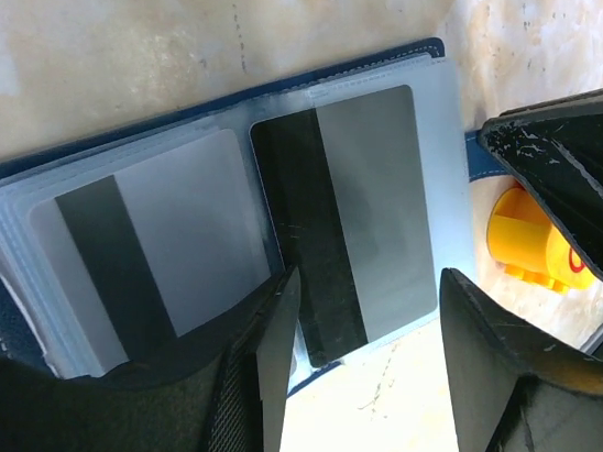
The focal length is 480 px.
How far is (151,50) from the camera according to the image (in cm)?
12.3

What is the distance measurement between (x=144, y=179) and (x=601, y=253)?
14.4 centimetres

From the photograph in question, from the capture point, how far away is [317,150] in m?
0.144

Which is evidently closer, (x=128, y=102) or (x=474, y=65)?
(x=128, y=102)

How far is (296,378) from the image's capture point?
0.536ft

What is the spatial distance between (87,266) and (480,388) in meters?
0.091

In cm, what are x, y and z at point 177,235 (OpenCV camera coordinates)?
(-3.1, 0.3, 12.8)

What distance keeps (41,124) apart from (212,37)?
4.7 centimetres

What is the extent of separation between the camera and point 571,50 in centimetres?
22.7

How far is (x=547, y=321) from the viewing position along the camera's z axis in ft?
0.894

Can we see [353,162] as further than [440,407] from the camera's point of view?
No

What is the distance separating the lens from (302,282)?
0.152 metres

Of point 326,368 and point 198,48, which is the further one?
point 326,368

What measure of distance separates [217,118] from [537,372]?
0.330 feet

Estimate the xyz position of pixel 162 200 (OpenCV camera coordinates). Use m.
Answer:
(-0.034, -0.006, 0.125)

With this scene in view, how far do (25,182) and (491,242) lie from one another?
185 millimetres

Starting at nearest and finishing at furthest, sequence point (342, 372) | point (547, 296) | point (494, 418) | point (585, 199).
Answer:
1. point (494, 418)
2. point (585, 199)
3. point (342, 372)
4. point (547, 296)

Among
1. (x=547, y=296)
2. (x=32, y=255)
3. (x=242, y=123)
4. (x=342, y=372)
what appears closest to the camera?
(x=32, y=255)

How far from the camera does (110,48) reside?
0.118 metres

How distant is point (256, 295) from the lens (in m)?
0.121

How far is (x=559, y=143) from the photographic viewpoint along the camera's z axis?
15.6cm

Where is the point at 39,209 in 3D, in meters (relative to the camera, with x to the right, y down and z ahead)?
(-0.056, -0.004, 0.111)

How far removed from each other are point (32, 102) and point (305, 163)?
0.223ft
